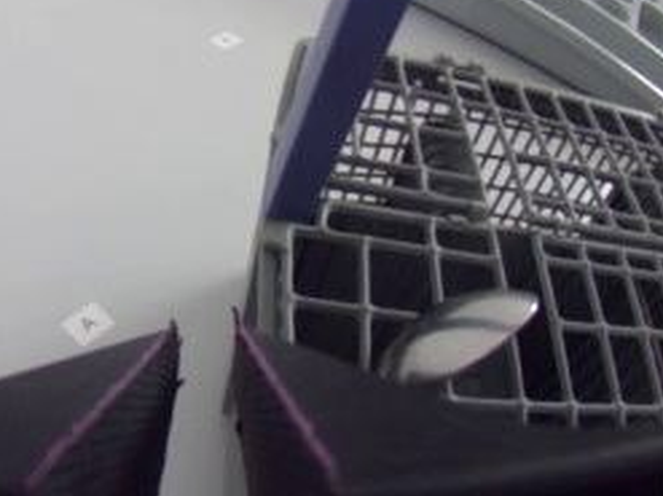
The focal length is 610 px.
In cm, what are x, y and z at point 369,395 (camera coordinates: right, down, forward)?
(0.5, 1.8, 7.1)

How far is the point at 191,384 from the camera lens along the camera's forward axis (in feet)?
0.77

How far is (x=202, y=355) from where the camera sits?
0.24 m

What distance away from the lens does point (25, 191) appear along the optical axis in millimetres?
272

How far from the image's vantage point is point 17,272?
0.799 ft

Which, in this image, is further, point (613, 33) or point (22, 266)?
point (613, 33)

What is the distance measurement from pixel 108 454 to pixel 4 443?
18 millimetres

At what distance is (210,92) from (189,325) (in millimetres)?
163

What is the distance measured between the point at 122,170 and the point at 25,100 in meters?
0.08

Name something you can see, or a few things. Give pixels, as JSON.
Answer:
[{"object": "spoon", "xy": [460, 333]}]

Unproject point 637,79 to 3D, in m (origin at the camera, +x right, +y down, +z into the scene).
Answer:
(0.238, -0.119, 0.410)

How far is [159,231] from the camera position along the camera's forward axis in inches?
10.92

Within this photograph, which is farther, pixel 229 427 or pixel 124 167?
pixel 124 167

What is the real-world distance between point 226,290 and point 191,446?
0.07 meters

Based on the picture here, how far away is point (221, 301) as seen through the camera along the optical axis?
0.26m

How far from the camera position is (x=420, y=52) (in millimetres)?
437

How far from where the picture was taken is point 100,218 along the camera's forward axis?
0.27m
